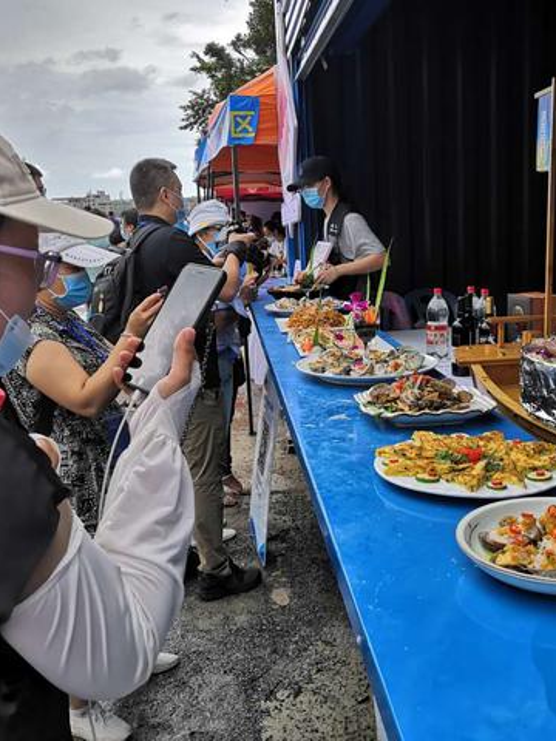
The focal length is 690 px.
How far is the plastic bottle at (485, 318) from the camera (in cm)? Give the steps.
Endpoints: (485, 287), (486, 344)
True size ≈ 29.3 cm
Size in pixels = √((486 − 485)² + (344 − 287)²) = 57 px
Distance from the camera = focal length × true size ÷ size in pixels = 690 × 29.3 ÷ 57 = 354.7 cm
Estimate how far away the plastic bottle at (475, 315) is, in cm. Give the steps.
Endpoints: (475, 287), (476, 343)
True size ≈ 28.4 cm
Size in pixels = √((476 − 475)² + (343 − 287)²) = 56 px
Distance from the camera = focal length × true size ÷ size in pixels = 690 × 28.4 ÷ 56 = 349.9 cm
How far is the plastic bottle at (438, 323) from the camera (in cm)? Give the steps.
Endpoints: (438, 287), (438, 358)
True size ≈ 33.0 cm
Size in pixels = 358 − 287 = 71 px
Distance from the camera = focal length × true size ÷ size in pixels = 690 × 33.0 ÷ 71 = 320.7 cm
